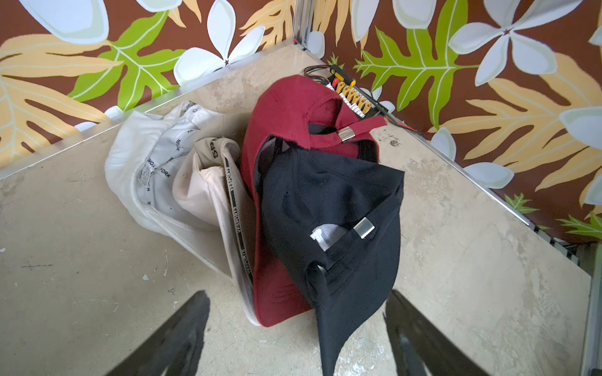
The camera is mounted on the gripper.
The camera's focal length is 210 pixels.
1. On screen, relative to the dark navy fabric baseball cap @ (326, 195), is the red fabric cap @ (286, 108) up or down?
up
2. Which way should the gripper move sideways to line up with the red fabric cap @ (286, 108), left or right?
left
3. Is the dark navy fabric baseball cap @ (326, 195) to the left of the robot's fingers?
No
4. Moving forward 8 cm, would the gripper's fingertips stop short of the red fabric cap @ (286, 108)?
Yes
